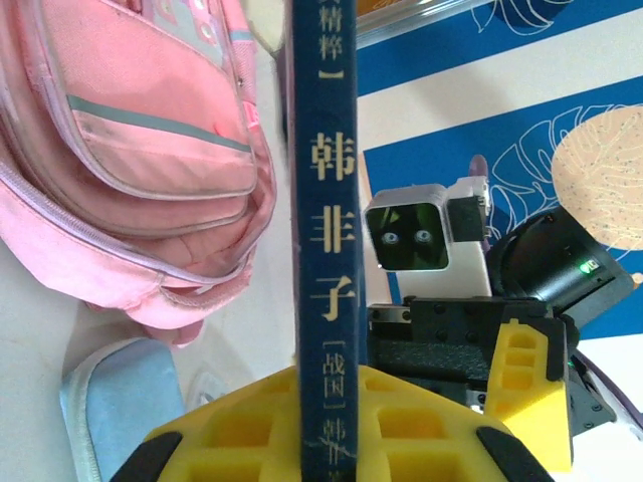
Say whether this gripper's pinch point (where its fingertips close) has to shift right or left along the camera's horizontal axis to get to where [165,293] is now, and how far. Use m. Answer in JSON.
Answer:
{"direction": "left", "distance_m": 0.113}

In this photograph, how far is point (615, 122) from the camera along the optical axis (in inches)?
25.64

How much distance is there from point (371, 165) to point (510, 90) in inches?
11.08

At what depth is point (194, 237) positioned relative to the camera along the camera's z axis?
0.33 m

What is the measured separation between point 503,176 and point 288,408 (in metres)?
0.73

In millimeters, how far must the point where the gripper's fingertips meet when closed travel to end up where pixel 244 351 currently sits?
400

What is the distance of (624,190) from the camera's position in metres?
0.64

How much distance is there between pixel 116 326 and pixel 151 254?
81 mm

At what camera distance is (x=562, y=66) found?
679 millimetres

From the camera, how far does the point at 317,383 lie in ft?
0.18

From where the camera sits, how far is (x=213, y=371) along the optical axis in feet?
1.34

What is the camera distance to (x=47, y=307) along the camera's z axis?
0.26m

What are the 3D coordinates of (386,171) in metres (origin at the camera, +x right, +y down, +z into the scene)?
(0.125, -0.135, 0.771)

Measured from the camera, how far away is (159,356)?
293 mm

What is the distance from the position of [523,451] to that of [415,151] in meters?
0.74

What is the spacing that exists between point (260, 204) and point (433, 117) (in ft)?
1.50

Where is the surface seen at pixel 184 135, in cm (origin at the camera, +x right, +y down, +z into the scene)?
(-11.4, -8.7, 32.6)

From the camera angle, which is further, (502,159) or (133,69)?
(502,159)

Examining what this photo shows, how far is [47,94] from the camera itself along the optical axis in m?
0.23

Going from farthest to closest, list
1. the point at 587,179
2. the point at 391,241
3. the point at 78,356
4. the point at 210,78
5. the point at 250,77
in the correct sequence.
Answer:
the point at 587,179
the point at 250,77
the point at 210,78
the point at 78,356
the point at 391,241

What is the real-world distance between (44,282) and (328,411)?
10.14 inches

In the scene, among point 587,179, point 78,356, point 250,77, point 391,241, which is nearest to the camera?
point 391,241

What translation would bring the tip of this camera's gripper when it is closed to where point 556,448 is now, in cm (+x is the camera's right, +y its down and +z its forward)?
(8.1, 3.8, 4.4)

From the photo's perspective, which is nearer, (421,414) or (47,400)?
(421,414)

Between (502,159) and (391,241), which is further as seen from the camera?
(502,159)

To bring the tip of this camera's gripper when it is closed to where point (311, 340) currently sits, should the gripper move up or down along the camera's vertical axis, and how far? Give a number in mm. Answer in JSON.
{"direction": "up", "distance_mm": 21}

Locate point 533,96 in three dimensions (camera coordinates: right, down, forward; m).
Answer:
(0.375, -0.254, 0.693)
